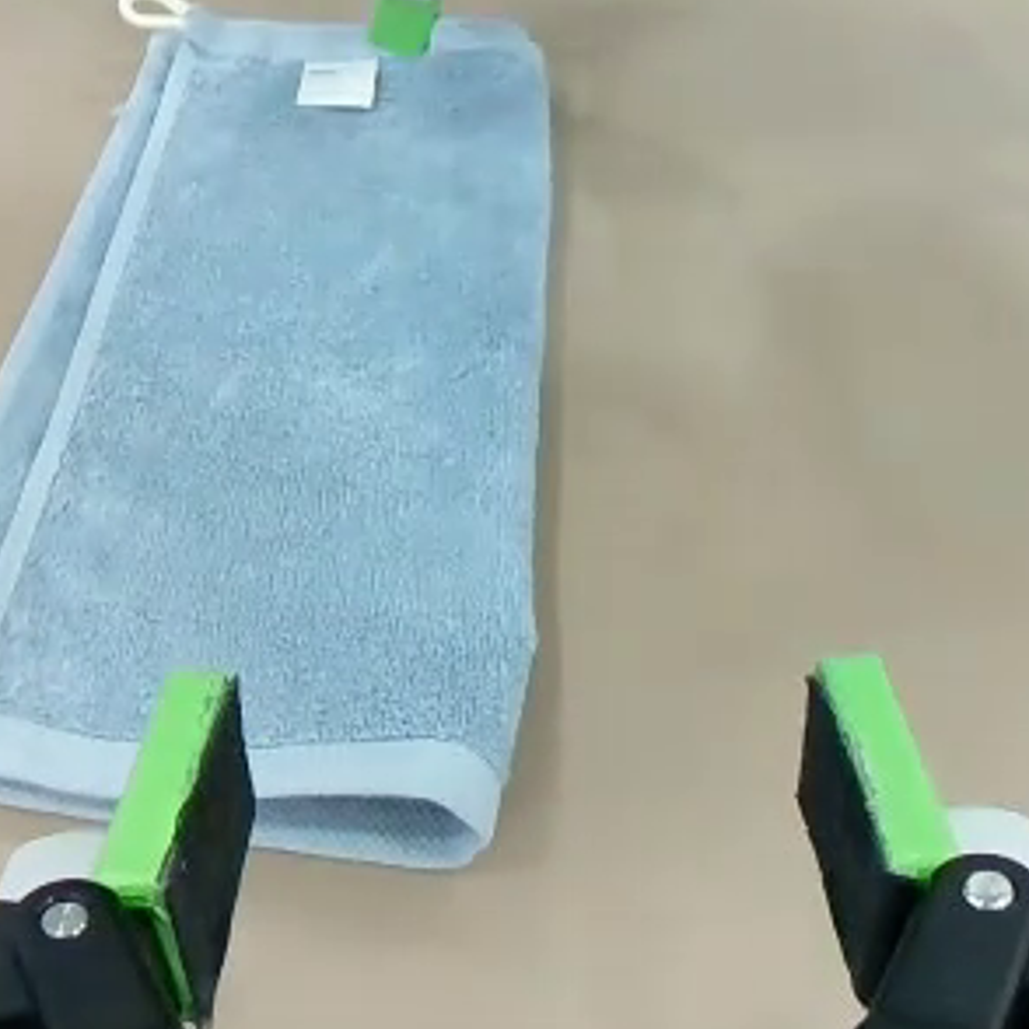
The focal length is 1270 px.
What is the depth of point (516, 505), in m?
0.387
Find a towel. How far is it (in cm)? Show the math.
Position in the image: (253, 453)
Edges: (1, 374), (533, 459)
Span in the image = √((533 − 1)² + (459 − 374)²) = 539 px
True span ≈ 17.8 cm
Depth = focal length × true span ÷ span in the image = 1270 × 17.8 ÷ 539 = 41.9 cm
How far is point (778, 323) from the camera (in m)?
0.473
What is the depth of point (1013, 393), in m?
0.468
